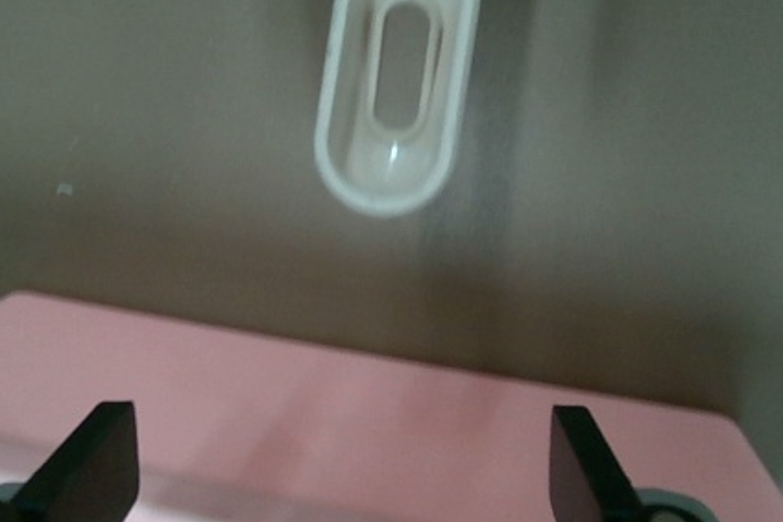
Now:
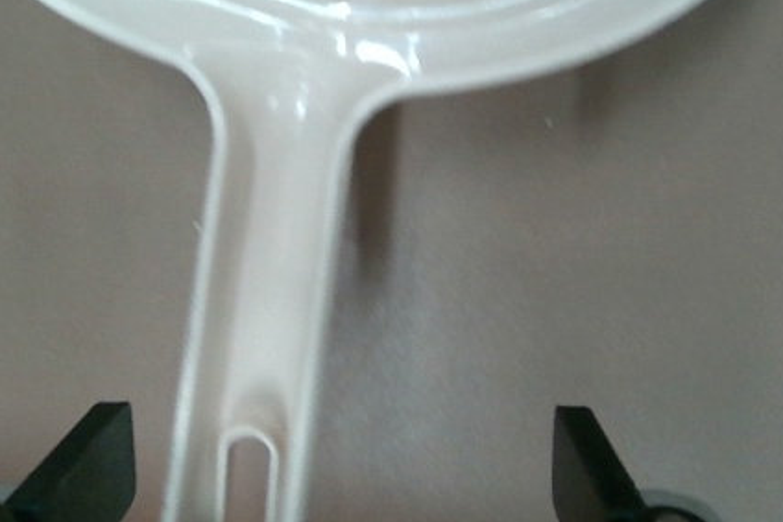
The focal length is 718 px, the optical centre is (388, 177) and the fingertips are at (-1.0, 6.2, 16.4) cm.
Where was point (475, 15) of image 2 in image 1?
out of view
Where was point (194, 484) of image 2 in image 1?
[351, 58]
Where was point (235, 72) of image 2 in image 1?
out of view
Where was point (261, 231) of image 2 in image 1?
out of view
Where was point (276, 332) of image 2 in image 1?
out of view
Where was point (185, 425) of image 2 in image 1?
out of view
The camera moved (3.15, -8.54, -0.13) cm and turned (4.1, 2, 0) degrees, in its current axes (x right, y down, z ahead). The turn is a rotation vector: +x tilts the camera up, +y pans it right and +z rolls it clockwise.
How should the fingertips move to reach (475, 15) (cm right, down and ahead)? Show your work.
Same point in image 1: out of view, so can't triangulate
Estimated depth ≈ 19.9 cm
Right of the camera = (x − centre x) × depth / focal length = (475 − 388) × 19.9 / 718 = 2.4 cm
Down from the camera = (y − centre y) × depth / focal length = (15 − 177) × 19.9 / 718 = -4.5 cm
Offset = (right, down, depth) − fingertips = (2.4, -4.5, 19.9) − (-1.0, 6.2, 16.4) = (3.4, -10.7, 3.5) cm
Is that point where the fingertips would close? no
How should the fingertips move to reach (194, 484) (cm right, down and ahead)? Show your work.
Same point in image 1: (351, 58)
Lens distortion: small
With the camera's turn undone = (351, 58) rotated by (-4.1, -2, 0) degrees = (326, 110)
Shift in y = 110 − 484 = -374 px
Pixels from centre = 110 − 177 = -67 px
Depth = (focal length × move down − pixels from centre × move ahead) / shift = (718 × (-8.54) − (-67) × (-0.13)) / (-374) = (-6131.72 − 8.71) / (-374) = -6140.43 / (-374) = 16.4 cm
Right of the camera = (x − centre x) × depth / focal length = (194 − 388) × 16.4 / 718 = -4.4 cm
Down from the camera = (y − centre y) × depth / focal length = (484 − 177) × 16.4 / 718 = 7.0 cm
Offset = (right, down, depth) − fingertips = (-4.4, 7.0, 16.4) − (-1.0, 6.2, 16.4) = (-3.4, 0.8, 0.0) cm
Is that point where the fingertips would close? maybe
